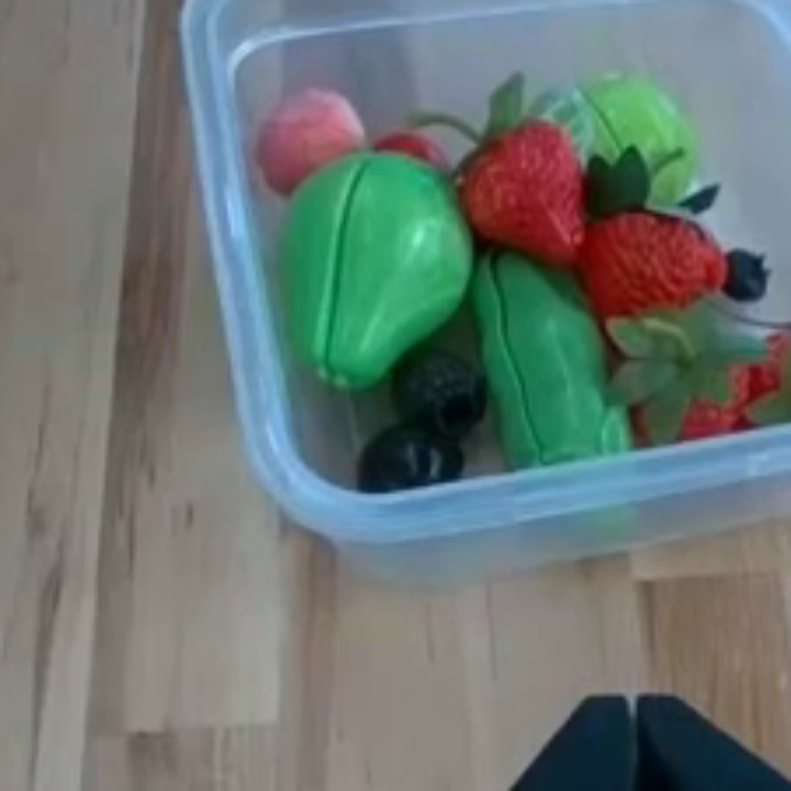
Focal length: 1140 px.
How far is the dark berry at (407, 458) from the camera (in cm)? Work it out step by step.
Physical size ~ 2.6 cm
Endpoints: (362, 458), (463, 458)
Apparent size = 463 - 362 = 101 px
Distance from the camera = focal length * physical size / apparent size = 1140 * 2.6 / 101 = 29.3 cm
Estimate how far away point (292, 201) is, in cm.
29.1
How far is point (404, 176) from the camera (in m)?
0.285
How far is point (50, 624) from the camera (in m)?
0.272
